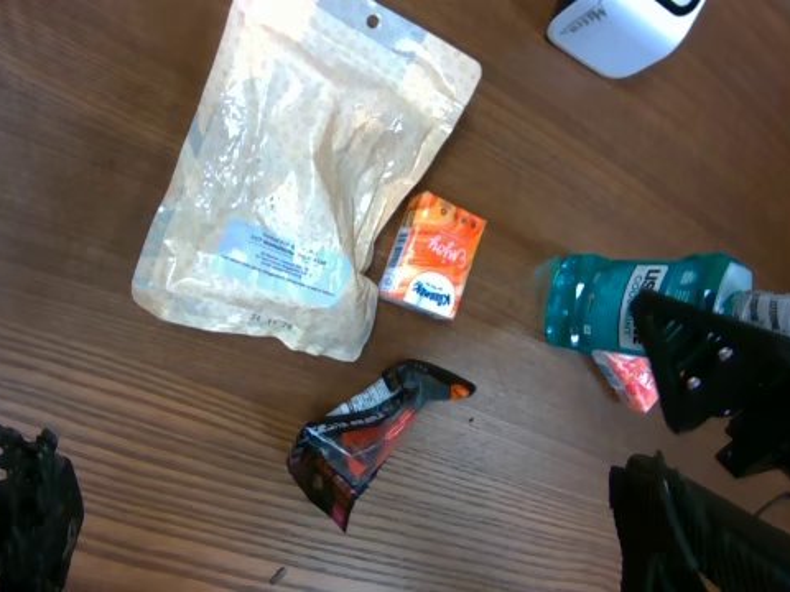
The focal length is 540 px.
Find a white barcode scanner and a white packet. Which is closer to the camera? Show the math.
White barcode scanner: pixel (619, 33), depth ≈ 38.8 cm
White packet: pixel (338, 92), depth ≈ 32.4 cm
Compare the depths: 32.4 < 38.8
Closer: white packet
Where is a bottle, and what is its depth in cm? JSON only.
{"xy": [598, 282], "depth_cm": 38.4}
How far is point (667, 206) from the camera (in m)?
0.475
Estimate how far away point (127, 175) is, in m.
0.307
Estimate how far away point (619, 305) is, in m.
0.365
